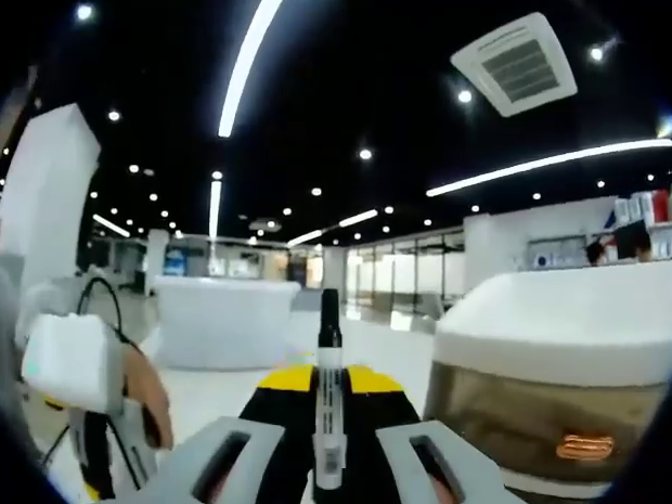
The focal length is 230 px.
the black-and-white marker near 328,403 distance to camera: 10 centimetres.
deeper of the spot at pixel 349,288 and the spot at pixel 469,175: The spot at pixel 349,288.
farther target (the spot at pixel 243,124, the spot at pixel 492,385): The spot at pixel 243,124.
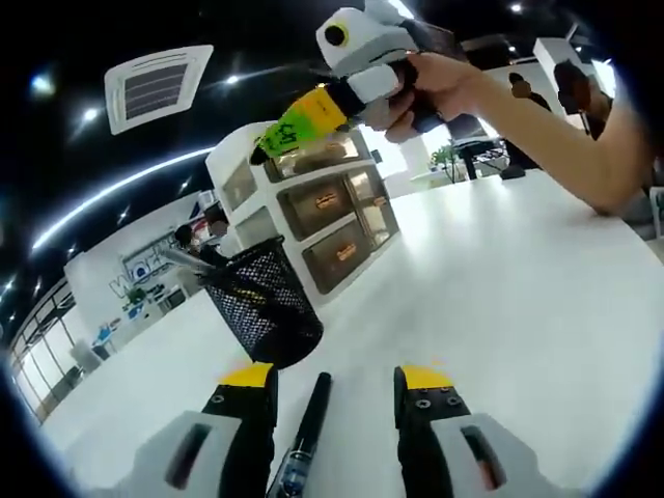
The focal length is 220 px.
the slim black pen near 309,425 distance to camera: 10 centimetres.
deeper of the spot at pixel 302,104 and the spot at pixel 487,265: The spot at pixel 487,265.
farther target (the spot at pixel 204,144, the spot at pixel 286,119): The spot at pixel 204,144.
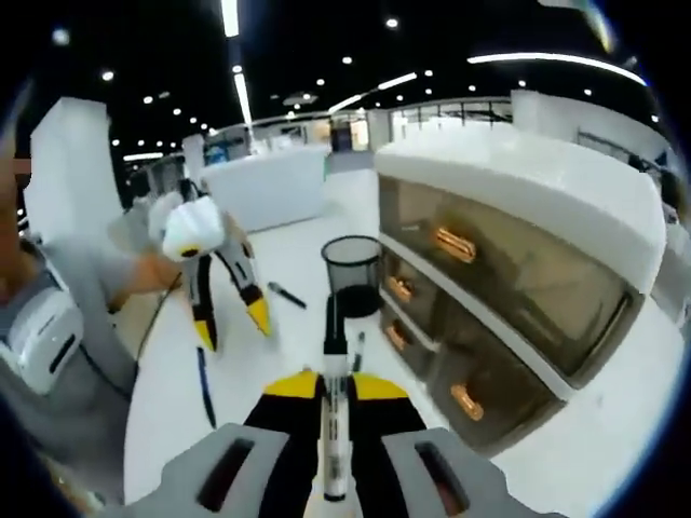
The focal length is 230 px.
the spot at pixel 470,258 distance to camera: 12 centimetres.
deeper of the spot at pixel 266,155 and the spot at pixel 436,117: The spot at pixel 436,117.
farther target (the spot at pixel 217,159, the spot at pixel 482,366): The spot at pixel 217,159.
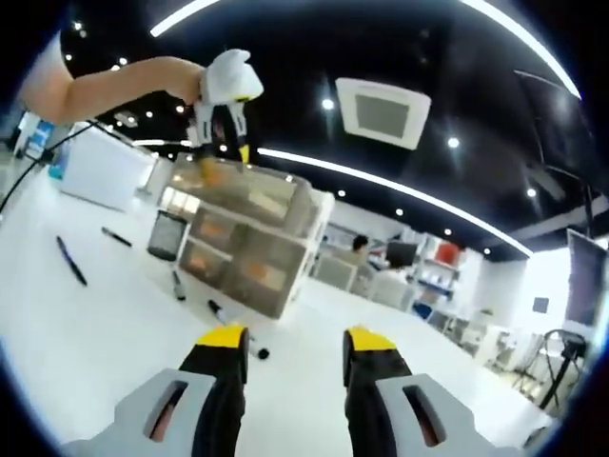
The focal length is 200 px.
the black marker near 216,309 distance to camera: 26 centimetres.
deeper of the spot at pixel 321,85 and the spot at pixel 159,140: The spot at pixel 159,140.
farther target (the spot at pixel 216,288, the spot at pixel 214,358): The spot at pixel 216,288.
